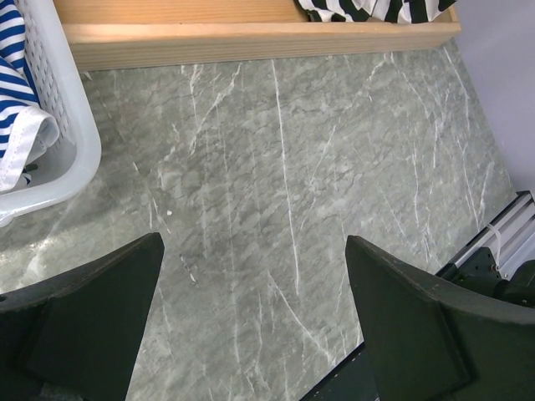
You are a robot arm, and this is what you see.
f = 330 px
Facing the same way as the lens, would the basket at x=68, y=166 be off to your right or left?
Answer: left
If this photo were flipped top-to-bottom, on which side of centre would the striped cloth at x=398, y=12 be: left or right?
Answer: right
